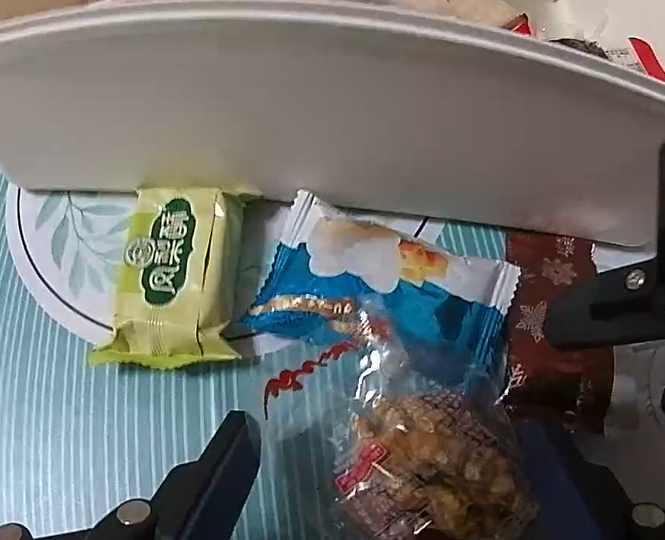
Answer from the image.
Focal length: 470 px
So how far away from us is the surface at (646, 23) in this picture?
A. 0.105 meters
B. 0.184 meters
B. 0.184 meters
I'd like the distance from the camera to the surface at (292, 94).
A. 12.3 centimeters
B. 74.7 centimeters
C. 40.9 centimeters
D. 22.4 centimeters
A. 12.3 centimeters
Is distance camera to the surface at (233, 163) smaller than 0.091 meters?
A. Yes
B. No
B. No
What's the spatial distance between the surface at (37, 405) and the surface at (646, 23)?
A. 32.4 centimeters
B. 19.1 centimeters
A. 32.4 centimeters
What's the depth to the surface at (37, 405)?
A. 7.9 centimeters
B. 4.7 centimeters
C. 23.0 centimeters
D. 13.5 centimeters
D. 13.5 centimeters
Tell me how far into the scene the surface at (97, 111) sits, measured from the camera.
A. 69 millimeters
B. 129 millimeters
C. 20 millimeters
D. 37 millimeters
B. 129 millimeters
